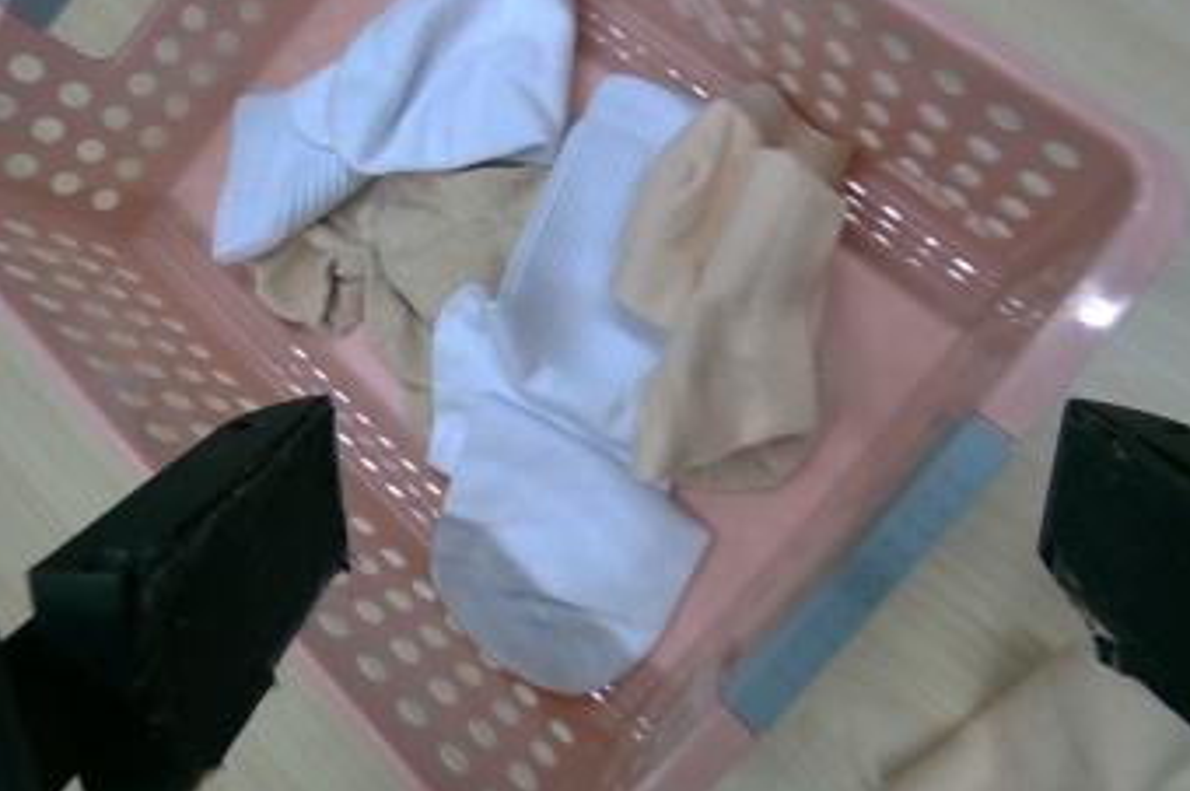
Between the white sock at x=568, y=551 and the basket at x=54, y=159, the distance is 22.2 centimetres.
Edge to edge, the white sock at x=568, y=551 spans 7.8 centimetres.
From one end to the other, the beige cloth at x=740, y=211 is roughly 12.1 centimetres.
The real width of the beige cloth at x=740, y=211 is roughly 5.9 centimetres.
The distance between the camera and the white sock at x=568, y=551 comes out to 23.9 centimetres.
Between the basket and the beige cloth at x=740, y=211, the nearer to the camera turns out to be the beige cloth.
